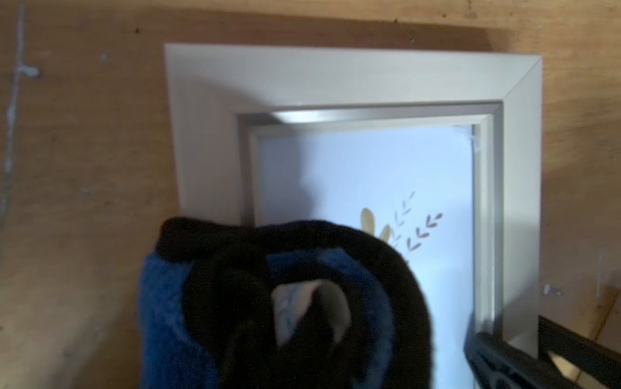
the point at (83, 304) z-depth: 97 mm
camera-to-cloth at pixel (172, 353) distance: 68 mm
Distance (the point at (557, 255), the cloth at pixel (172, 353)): 194 mm
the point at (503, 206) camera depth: 137 mm
